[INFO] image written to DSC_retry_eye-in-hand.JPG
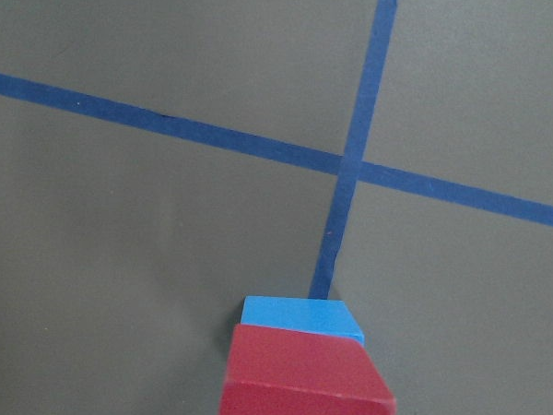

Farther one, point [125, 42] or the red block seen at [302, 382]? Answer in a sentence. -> Of point [125, 42] and the red block seen at [302, 382], the one farther from the camera is point [125, 42].
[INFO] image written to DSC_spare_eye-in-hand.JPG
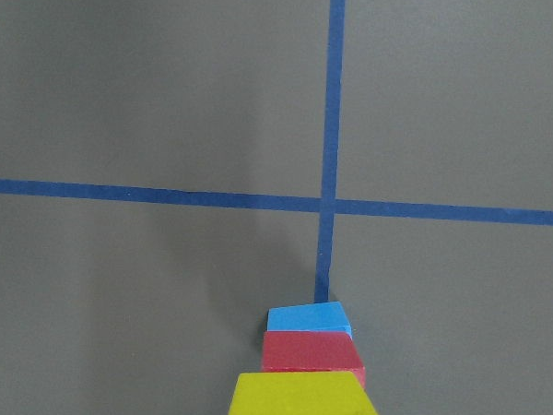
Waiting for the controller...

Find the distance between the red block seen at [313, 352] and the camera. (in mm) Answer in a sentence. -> The camera depth at the red block seen at [313, 352] is 223mm.
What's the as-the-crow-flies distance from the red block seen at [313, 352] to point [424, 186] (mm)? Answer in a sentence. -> Measured in 3D, the distance from the red block seen at [313, 352] to point [424, 186] is 141mm.
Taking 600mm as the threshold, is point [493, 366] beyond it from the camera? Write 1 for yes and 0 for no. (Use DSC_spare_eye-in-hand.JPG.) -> 0
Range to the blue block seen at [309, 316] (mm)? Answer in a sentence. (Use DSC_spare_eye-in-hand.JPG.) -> The distance between the lens and the blue block seen at [309, 316] is 275mm.
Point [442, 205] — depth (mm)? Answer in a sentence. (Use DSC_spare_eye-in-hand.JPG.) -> The camera's distance to point [442, 205] comes out to 294mm.
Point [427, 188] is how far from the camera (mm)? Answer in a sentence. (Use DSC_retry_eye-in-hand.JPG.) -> From the lens, point [427, 188] is about 216mm away.
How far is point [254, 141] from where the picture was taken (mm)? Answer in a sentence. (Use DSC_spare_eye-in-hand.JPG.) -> The camera's distance to point [254, 141] comes out to 292mm.
